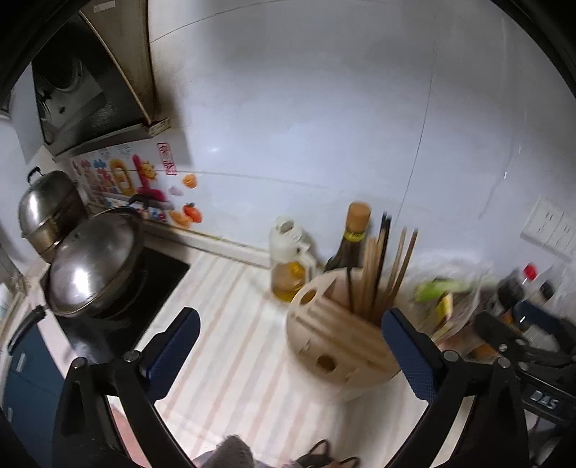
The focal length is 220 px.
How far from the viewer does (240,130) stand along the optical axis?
30.3 cm

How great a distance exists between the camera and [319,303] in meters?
0.226

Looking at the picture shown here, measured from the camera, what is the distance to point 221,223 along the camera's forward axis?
1.553ft

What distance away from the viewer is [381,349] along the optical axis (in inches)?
7.28

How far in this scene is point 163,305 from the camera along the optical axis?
1.401ft

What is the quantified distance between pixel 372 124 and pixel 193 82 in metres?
0.280

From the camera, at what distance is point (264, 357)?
0.359 m

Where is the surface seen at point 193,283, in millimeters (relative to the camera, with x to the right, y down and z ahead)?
(-224, 90, 472)

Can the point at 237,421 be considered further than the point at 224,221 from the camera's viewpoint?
No

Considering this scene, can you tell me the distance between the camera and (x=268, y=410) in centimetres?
28.8

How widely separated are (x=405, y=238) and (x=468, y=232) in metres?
0.117

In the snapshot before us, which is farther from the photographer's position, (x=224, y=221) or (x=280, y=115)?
(x=224, y=221)

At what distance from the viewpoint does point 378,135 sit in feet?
0.805

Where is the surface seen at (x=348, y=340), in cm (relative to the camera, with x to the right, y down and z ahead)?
(5.7, 9.3, 19.5)

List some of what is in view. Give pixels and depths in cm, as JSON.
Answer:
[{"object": "oil jug", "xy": [288, 263], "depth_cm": 36.0}, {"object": "round cream utensil holder", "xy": [335, 338], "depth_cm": 19.7}, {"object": "dark bottle", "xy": [351, 245], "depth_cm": 31.4}, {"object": "black stove", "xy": [158, 277], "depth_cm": 47.8}]

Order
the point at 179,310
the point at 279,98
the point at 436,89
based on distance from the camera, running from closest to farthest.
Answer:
the point at 436,89
the point at 279,98
the point at 179,310

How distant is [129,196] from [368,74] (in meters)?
0.682

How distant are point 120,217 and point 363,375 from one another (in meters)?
0.556
